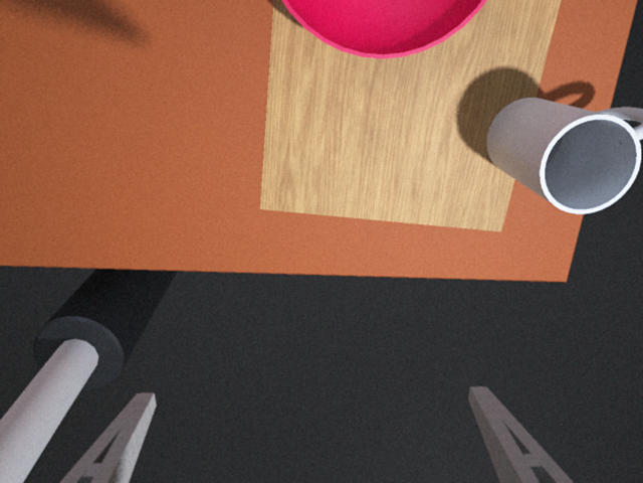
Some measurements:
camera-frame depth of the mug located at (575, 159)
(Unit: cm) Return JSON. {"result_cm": 43.0}
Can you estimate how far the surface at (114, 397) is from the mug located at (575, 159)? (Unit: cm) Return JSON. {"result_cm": 134.5}
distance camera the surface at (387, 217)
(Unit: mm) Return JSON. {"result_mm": 484}
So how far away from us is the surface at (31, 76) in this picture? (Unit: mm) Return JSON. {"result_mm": 427}
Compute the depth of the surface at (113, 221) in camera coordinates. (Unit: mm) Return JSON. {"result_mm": 478}
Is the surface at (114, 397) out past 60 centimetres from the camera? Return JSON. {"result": true}
